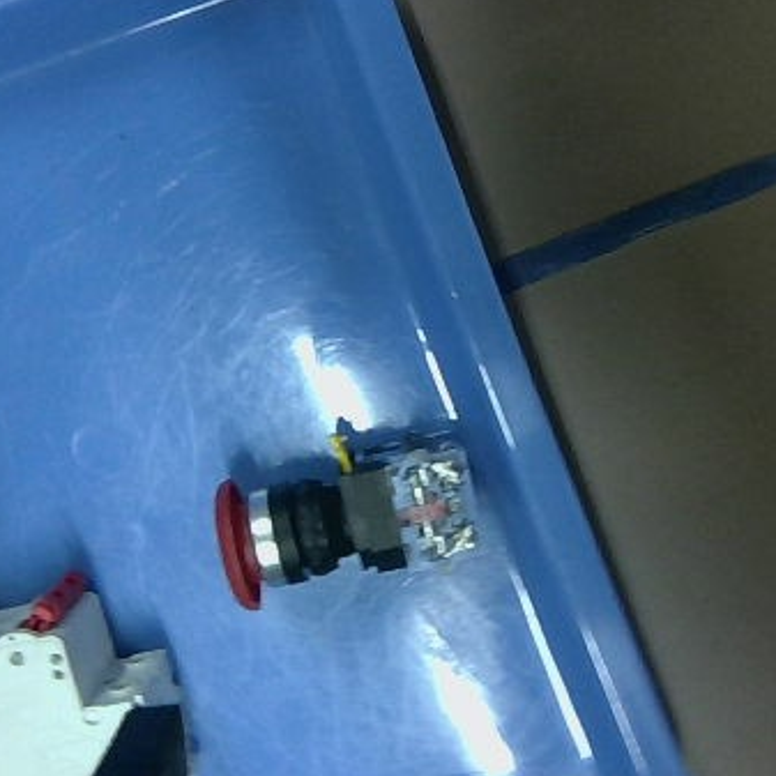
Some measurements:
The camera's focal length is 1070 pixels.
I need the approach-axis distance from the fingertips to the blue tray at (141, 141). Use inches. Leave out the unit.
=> 5.7
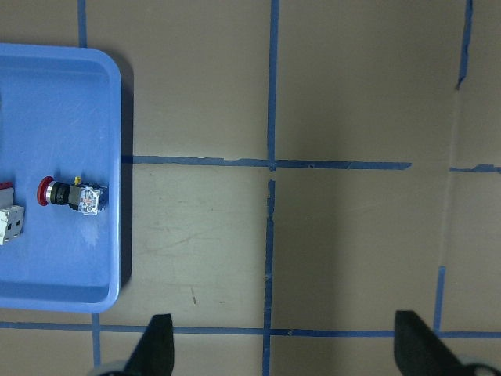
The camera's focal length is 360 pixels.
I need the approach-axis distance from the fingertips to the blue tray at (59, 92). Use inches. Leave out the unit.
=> 12.3
